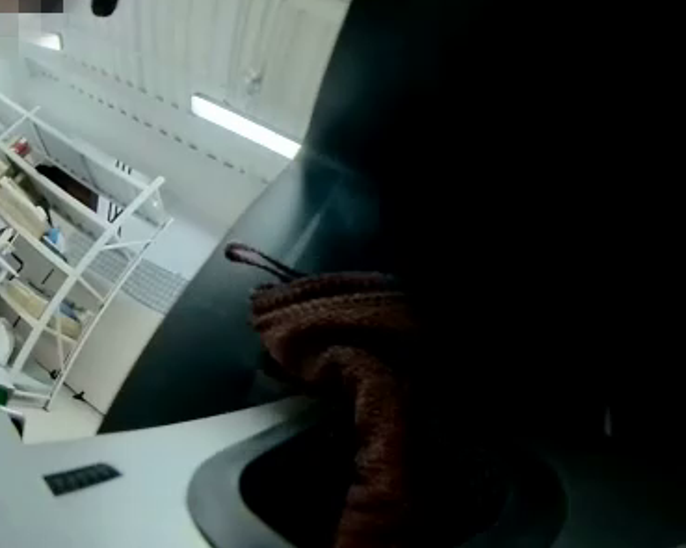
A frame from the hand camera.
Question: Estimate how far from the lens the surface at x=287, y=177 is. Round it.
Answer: 0.2 metres

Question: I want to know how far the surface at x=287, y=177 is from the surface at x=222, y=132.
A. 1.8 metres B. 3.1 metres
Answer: B

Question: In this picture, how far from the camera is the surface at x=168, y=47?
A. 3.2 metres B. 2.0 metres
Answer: B

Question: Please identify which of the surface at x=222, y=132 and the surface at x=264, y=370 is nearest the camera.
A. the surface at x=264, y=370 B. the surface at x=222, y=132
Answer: A

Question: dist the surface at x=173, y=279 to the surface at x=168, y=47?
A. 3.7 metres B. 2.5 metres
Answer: B

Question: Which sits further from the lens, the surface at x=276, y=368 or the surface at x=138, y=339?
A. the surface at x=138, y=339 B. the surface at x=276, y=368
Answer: A

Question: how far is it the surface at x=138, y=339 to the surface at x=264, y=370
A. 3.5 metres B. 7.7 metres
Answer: A

